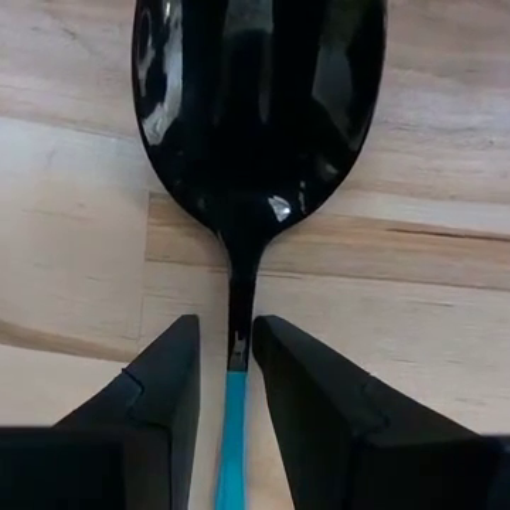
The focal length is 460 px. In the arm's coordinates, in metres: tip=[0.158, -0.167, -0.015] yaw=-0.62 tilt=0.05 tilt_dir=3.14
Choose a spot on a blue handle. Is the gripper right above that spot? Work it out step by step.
Blue handle: pixel (233, 439)
Going straight down, the gripper lands at: (237, 339)
Gap right in the picture ≈ 0.000 m
Gap up in the picture ≈ -0.028 m
Picture right, in the arm's axes = (cos(yaw), sin(yaw)) = (cos(-0.62), sin(-0.62)) = (0.814, -0.581)
Picture up, in the arm's axes = (-sin(yaw), cos(yaw)) = (0.581, 0.814)
Move = gap right · picture right + gap up · picture up = 0.000 · (0.814, -0.581) + (-0.028) · (0.581, 0.814) = (-0.016, -0.023) m
Goal = tip + move = (0.158, -0.167) + (-0.016, -0.023) = (0.142, -0.190) m
Distance to move = √((-0.016)² + (-0.023)²) = 0.028 m
Lined up (within 0.02 m)? 0.028 ≥ 0.02, so no
